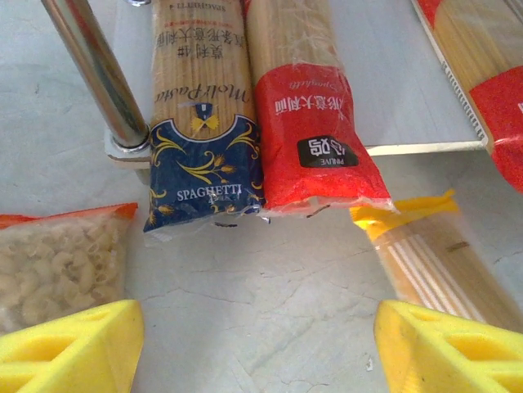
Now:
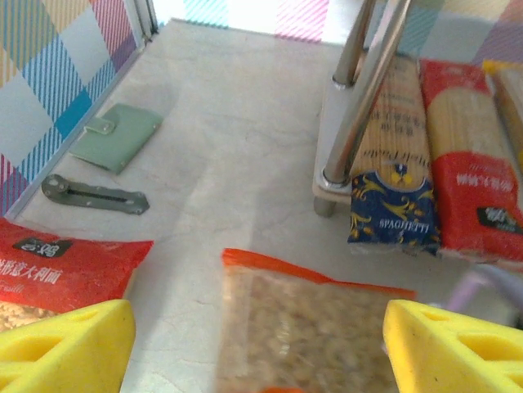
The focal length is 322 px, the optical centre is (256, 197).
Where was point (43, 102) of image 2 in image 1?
out of view
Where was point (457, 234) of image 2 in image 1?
[280, 185]
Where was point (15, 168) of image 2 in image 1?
out of view
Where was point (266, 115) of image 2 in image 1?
[61, 56]
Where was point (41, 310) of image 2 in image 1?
out of view
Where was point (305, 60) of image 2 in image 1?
out of view
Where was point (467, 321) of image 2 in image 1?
on the gripper
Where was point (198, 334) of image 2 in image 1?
out of view
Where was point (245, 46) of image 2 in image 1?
out of view
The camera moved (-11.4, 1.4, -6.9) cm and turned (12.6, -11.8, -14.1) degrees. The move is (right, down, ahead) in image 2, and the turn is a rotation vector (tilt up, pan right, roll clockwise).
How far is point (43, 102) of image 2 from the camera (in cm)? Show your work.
In image 1: out of view, so can't triangulate
Depth ≈ 44.0 cm
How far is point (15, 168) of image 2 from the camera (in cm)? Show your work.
In image 1: out of view, so can't triangulate
Depth ≈ 41.9 cm
